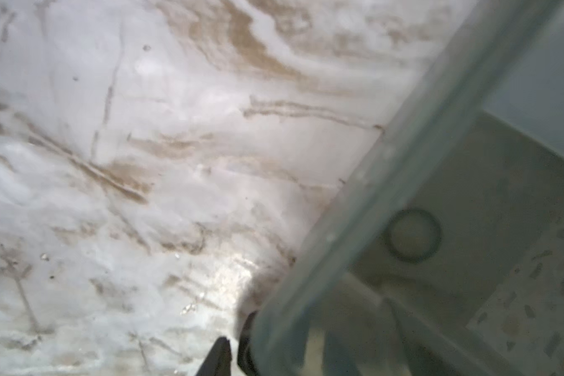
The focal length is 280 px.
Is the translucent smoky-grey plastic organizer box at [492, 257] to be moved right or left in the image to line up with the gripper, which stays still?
left

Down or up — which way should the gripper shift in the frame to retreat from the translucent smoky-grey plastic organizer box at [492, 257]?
down

